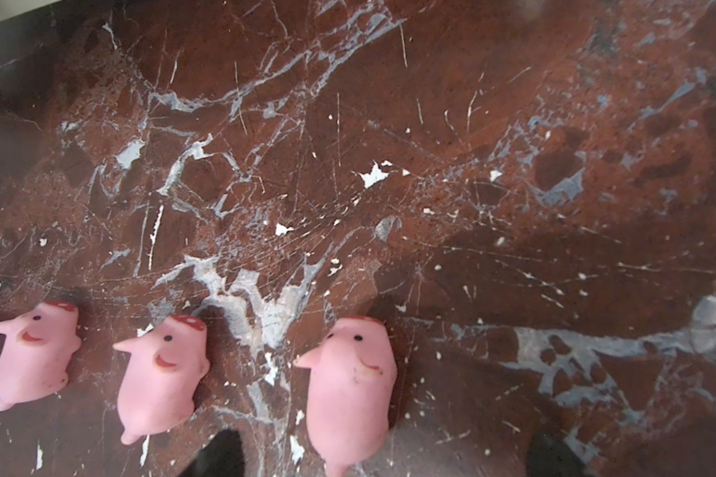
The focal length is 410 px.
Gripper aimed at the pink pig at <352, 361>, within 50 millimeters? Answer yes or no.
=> Yes.
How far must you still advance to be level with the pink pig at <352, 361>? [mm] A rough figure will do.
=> About 44 millimeters.
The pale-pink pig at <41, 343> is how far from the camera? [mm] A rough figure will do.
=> About 205 millimeters.
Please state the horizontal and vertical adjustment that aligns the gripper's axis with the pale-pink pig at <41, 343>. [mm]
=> 164 millimeters to the left, 59 millimeters down.
